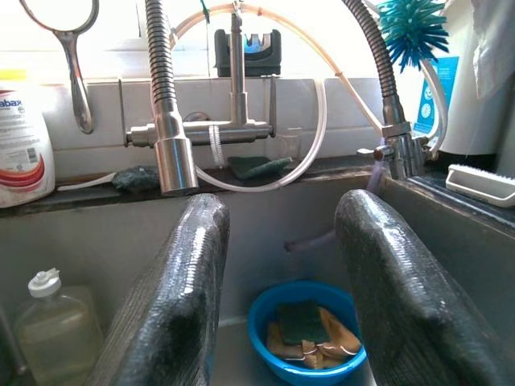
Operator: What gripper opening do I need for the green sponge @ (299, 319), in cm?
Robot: I'd put it at 6.0 cm.
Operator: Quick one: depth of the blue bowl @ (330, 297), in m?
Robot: That's 0.465 m.
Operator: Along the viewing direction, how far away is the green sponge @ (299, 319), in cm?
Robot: Roughly 44.8 cm from the viewpoint.
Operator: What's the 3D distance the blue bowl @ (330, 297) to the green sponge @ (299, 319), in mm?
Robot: It's about 56 mm.
